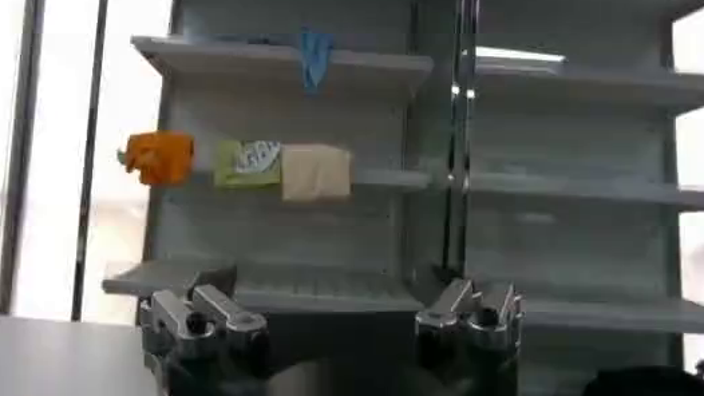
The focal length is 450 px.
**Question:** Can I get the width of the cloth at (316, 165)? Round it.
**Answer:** 19 centimeters.

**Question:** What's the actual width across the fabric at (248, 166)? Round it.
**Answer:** 18 centimeters.

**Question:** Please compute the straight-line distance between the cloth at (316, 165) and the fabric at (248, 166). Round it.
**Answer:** 19 centimeters.

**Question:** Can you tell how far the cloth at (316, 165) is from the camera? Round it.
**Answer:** 124 centimeters.

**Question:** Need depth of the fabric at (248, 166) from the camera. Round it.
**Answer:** 124 centimeters.

